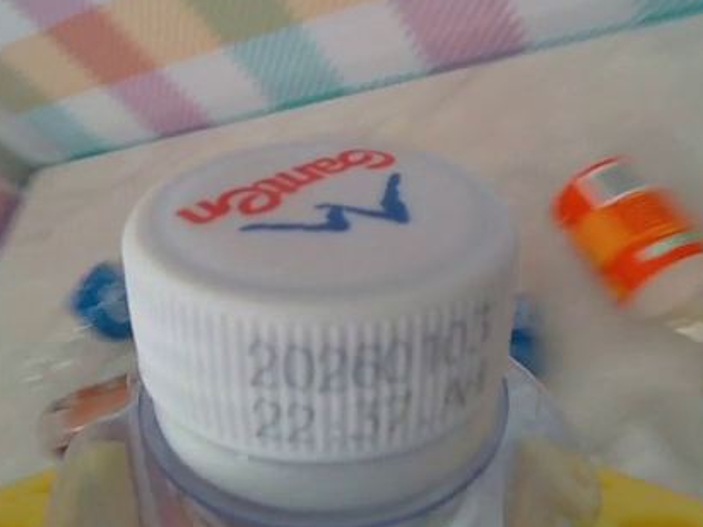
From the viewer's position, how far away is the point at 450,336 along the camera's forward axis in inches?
2.57

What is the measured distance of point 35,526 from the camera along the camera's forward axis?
0.228ft

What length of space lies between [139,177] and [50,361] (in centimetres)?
22.0

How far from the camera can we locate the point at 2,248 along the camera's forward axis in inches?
31.92

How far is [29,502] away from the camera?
0.073 metres

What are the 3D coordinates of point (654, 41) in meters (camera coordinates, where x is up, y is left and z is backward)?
(0.161, -0.219, -0.492)

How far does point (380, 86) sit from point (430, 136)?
10.3 cm

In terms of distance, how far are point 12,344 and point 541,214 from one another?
0.557 meters

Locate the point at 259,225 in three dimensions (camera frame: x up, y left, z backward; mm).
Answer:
(4, 10, -74)

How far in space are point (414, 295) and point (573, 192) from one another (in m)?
0.357

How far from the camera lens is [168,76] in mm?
679

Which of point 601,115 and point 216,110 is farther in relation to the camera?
point 216,110

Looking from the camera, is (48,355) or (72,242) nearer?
(48,355)

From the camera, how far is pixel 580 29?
53.8cm

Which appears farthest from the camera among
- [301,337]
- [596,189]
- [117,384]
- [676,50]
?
[117,384]

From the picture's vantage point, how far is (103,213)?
2.420 ft

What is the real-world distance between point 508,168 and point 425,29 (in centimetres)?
15.3

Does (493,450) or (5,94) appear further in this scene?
(5,94)

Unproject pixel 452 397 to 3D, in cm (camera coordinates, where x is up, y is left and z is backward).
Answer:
(-1.3, -1.0, -6.9)

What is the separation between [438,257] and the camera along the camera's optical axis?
6.8cm

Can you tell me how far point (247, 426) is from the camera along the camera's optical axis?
6.7 cm

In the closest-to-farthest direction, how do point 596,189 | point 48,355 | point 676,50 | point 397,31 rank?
point 596,189 → point 676,50 → point 397,31 → point 48,355

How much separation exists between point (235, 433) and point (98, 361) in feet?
1.974
